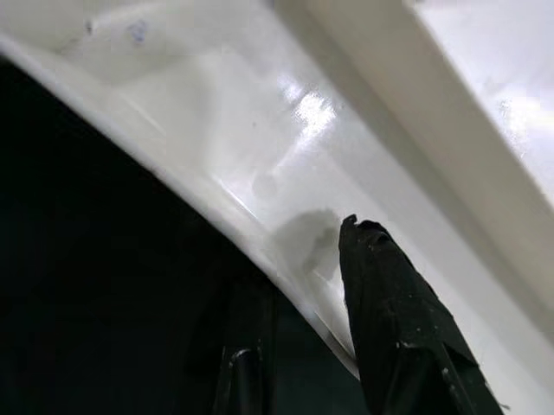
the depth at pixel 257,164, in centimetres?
Around 11.1 centimetres.
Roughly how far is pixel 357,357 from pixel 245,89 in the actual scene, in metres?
About 0.081 metres, straight-line.
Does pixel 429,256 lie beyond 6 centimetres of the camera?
Yes
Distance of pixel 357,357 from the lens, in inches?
Close to 3.2 inches.
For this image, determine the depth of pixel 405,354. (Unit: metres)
Pixel 405,354 sits about 0.060 metres away.
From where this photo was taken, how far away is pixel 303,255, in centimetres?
About 11.7 centimetres.
